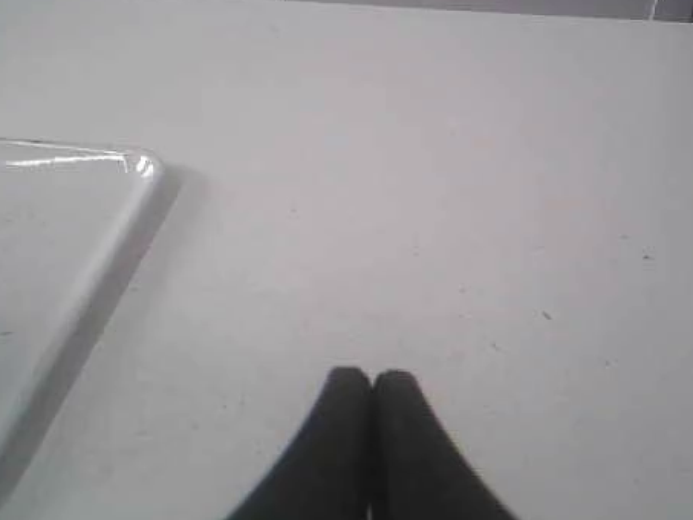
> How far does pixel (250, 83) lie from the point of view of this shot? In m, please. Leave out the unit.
0.555
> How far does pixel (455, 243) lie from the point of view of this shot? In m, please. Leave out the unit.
0.404
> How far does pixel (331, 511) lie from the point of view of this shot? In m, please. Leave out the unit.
0.078
